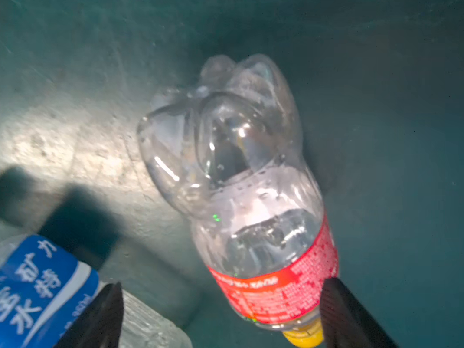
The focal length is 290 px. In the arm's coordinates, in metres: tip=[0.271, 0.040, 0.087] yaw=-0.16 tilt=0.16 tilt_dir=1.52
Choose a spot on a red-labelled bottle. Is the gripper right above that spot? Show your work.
Red-labelled bottle: pixel (244, 206)
Spot straight below the gripper: (223, 261)
Offset right in the image ~ 0.007 m
Offset up in the image ~ 0.023 m
Image right, in the arm's axes = (cos(yaw), sin(yaw)) = (cos(-0.16), sin(-0.16)) = (0.987, -0.159)
Image up, in the arm's axes = (-sin(yaw), cos(yaw)) = (0.159, 0.987)
Move = offset right * image right + offset up * image up = 0.007 * (0.987, -0.159) + 0.023 * (0.159, 0.987) = (0.011, 0.022) m
Goal = tip + move = (0.271, 0.040) + (0.011, 0.022) = (0.282, 0.062) m
Length of the move = sqrt(0.011**2 + 0.022**2) = 0.025 m
Lined up (within 0.02 m)? 0.025 >= 0.02, so no
